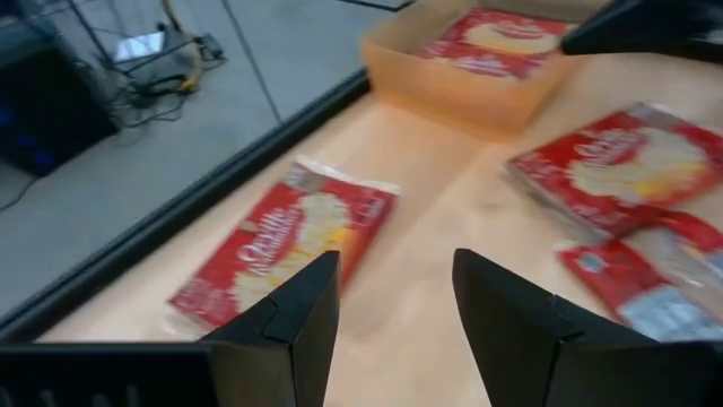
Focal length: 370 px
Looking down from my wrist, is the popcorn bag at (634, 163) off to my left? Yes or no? No
